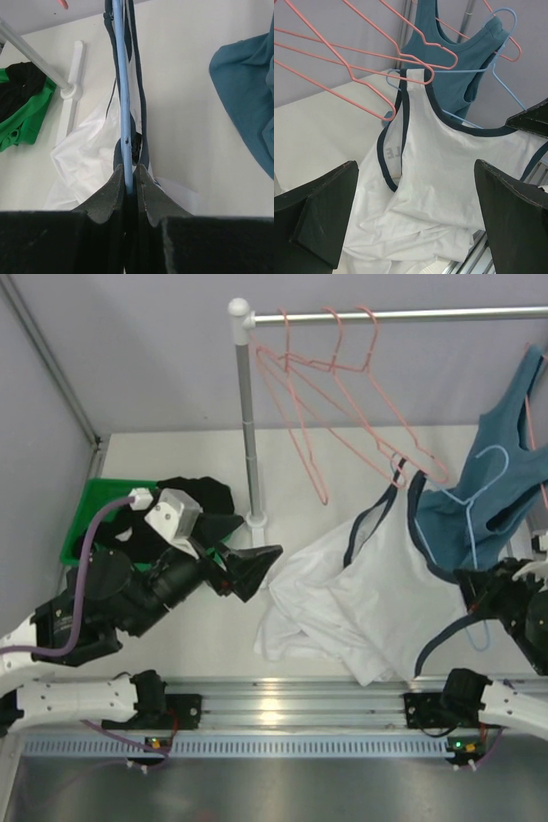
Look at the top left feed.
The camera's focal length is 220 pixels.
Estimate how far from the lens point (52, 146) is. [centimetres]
59.5 cm
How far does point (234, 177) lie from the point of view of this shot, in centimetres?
40.2 cm
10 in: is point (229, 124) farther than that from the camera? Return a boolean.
true
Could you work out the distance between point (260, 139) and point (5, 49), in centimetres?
96.9 cm
